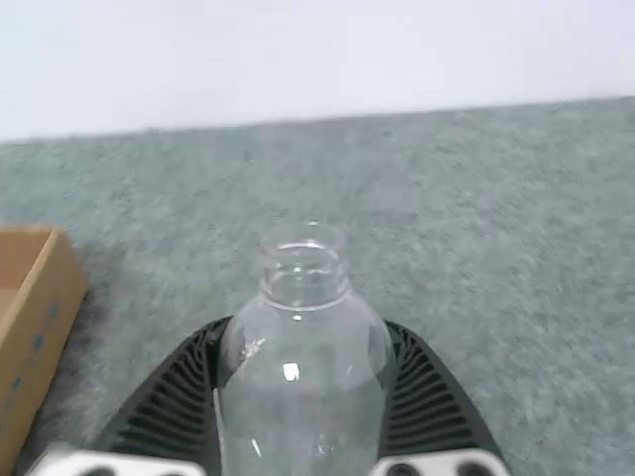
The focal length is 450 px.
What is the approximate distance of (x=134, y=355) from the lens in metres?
0.259

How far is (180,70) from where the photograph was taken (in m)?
0.380

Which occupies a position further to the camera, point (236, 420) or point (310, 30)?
point (310, 30)

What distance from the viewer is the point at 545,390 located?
0.835 feet

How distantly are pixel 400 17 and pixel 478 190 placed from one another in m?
0.161

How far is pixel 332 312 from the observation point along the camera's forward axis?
11.1 cm

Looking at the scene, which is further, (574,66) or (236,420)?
(574,66)

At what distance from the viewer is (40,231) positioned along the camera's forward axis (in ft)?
0.822

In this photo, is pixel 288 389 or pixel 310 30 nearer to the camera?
pixel 288 389

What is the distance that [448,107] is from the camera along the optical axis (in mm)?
447

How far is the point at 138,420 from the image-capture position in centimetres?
8.5

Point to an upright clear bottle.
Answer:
(303, 328)

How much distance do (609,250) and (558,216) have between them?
0.140 ft

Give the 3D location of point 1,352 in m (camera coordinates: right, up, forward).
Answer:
(-0.142, -0.050, 0.195)

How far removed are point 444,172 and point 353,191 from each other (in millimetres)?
83

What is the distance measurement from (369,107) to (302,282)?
35.2cm

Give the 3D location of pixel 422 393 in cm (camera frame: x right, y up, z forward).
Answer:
(2.0, -3.3, 9.7)

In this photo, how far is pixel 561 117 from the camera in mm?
440
